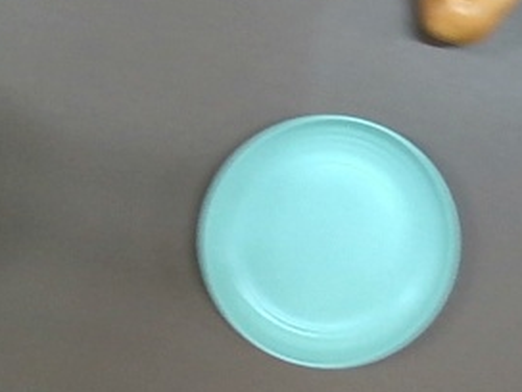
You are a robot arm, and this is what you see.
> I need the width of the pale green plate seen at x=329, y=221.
approximately 202 mm
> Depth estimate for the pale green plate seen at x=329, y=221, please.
approximately 583 mm
